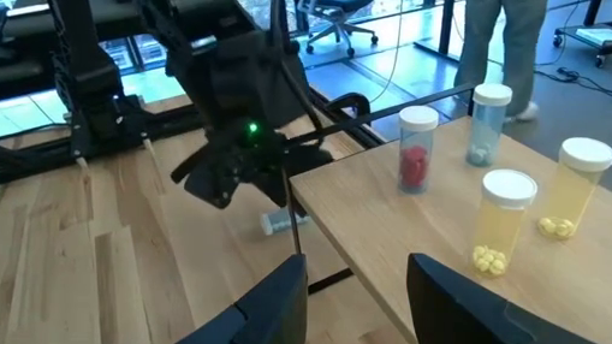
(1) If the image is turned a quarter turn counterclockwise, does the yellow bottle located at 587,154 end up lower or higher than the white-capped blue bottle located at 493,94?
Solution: Higher
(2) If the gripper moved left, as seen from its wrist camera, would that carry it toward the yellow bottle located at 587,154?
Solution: No
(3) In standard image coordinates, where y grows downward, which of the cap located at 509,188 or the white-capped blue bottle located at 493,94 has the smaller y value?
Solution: The white-capped blue bottle
